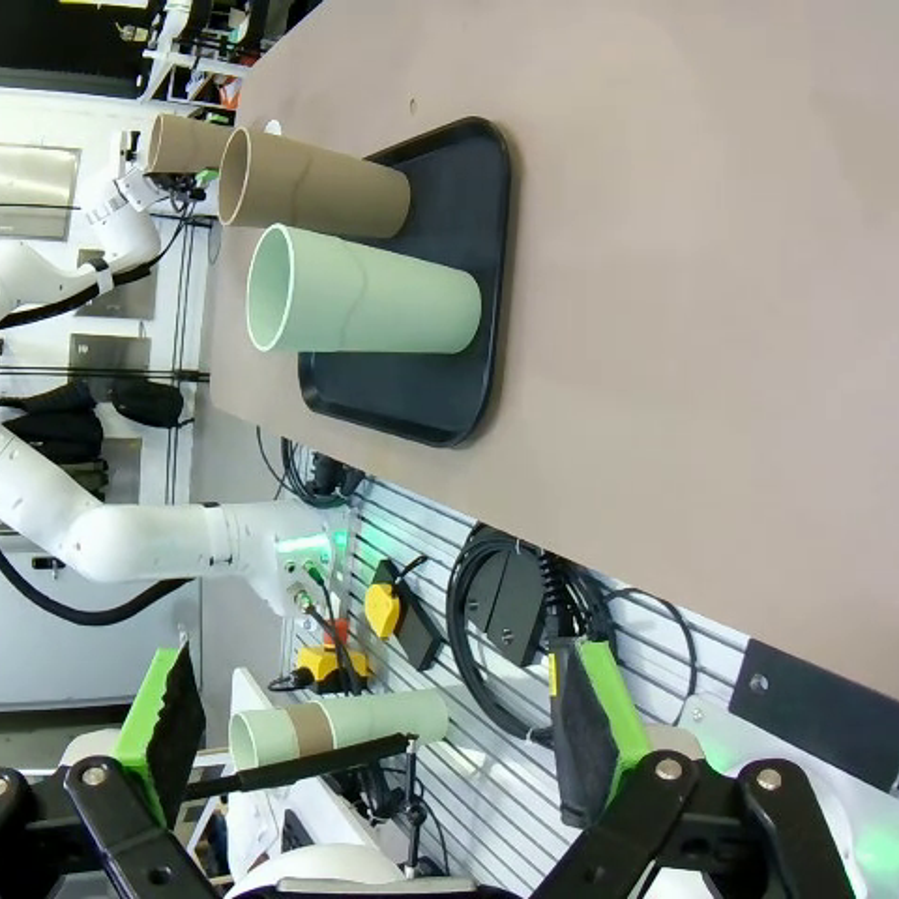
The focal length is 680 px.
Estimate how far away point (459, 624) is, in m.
0.735
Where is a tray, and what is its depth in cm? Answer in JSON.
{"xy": [409, 390], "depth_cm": 58.8}
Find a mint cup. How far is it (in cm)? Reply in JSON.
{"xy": [362, 289], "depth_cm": 43.9}
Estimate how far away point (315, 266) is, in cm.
41.5
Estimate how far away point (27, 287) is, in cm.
96.7
